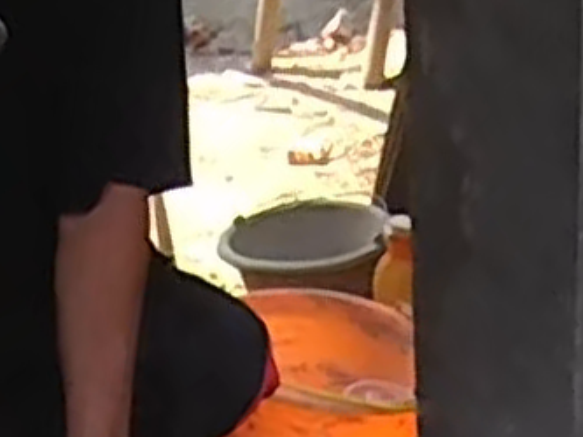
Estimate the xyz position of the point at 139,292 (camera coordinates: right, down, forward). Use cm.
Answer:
(-13.2, 6.5, 106.6)

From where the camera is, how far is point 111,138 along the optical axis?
47.17 inches

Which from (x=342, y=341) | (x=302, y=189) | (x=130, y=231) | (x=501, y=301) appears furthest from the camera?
(x=302, y=189)

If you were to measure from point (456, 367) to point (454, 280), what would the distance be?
8.1cm

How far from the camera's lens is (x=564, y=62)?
0.844 meters

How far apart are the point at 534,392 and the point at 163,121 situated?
1.482 feet

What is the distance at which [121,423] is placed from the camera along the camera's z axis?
3.334 ft

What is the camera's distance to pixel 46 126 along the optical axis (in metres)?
1.196

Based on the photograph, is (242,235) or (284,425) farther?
(242,235)

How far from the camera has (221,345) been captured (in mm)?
1081

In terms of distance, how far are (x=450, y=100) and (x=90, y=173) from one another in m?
0.428

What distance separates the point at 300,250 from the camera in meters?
1.673

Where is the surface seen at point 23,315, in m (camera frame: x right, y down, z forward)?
(-0.272, 0.099, 1.247)

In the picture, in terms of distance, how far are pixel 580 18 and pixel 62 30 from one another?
1.735 feet

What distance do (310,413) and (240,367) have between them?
0.162 m

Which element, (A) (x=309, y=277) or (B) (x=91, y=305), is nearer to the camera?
(B) (x=91, y=305)

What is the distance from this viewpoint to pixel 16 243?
123.2cm

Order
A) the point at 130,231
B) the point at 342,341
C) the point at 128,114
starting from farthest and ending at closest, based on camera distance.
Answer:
1. the point at 342,341
2. the point at 128,114
3. the point at 130,231

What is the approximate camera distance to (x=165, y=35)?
3.818 ft

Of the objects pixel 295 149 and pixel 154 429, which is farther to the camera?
pixel 295 149

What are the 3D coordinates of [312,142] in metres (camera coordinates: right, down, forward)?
(0.043, -0.156, 2.532)

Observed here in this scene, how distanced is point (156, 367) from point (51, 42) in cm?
32.9

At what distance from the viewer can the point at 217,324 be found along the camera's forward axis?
42.55 inches
